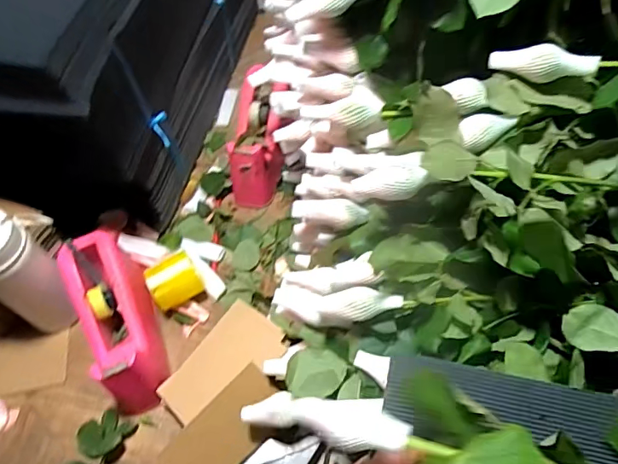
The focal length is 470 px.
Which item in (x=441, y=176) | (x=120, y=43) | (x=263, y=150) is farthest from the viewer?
(x=263, y=150)

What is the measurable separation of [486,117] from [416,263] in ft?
0.474

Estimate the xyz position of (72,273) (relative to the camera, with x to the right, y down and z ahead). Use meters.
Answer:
(-0.280, 0.049, 0.561)

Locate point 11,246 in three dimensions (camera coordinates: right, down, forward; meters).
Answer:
(-0.319, 0.015, 0.508)

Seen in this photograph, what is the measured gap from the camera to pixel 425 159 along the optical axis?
15.96 inches

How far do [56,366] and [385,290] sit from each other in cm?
43.1

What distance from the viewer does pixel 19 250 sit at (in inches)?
20.46

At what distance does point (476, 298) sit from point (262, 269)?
31.0 centimetres

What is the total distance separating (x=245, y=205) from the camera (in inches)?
28.03

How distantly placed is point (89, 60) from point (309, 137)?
0.246m

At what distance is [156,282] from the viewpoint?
0.593 m

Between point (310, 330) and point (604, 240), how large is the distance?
29.0 cm

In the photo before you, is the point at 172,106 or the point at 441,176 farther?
the point at 172,106

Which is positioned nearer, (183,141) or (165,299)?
(165,299)

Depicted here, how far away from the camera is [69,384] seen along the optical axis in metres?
0.597

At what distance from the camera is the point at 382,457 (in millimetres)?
359

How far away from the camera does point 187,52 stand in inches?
26.86

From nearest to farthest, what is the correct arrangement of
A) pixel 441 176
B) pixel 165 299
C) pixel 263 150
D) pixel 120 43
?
pixel 441 176
pixel 120 43
pixel 165 299
pixel 263 150

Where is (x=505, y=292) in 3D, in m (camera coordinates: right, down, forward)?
(0.177, 0.054, 0.429)

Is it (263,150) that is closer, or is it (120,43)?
(120,43)

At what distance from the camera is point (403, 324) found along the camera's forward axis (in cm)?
46.9

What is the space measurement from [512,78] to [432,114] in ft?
0.290

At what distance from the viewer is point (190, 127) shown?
0.735m
